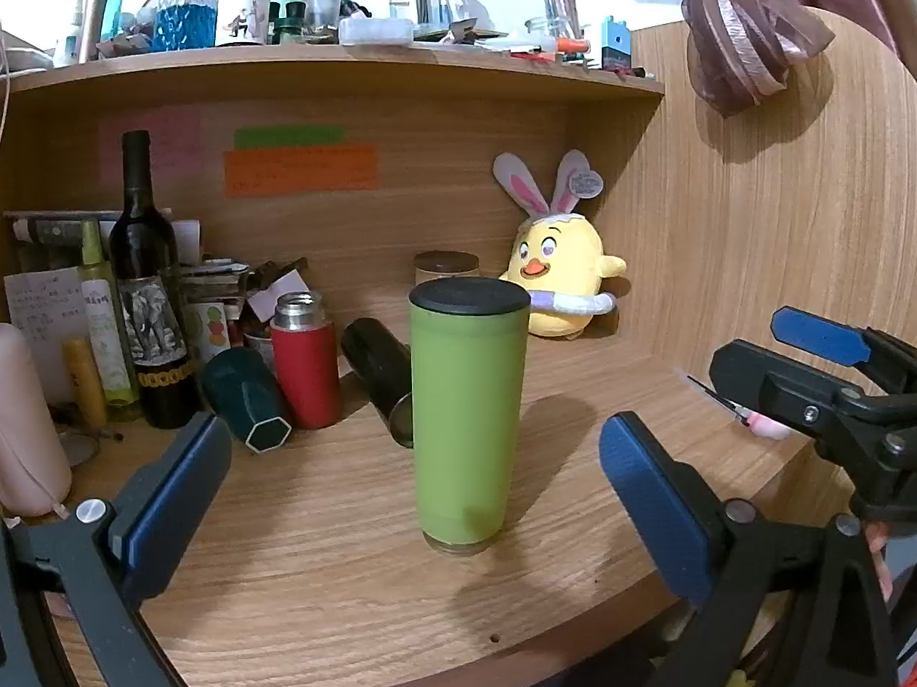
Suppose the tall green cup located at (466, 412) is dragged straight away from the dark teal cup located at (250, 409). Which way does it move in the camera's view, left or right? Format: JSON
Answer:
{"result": "right"}
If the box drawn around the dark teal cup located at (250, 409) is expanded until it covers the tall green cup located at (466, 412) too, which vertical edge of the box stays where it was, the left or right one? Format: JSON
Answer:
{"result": "left"}
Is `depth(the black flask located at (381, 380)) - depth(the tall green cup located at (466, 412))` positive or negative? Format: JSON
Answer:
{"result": "positive"}
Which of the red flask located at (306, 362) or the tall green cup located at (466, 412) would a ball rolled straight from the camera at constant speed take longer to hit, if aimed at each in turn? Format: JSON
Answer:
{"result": "the red flask"}
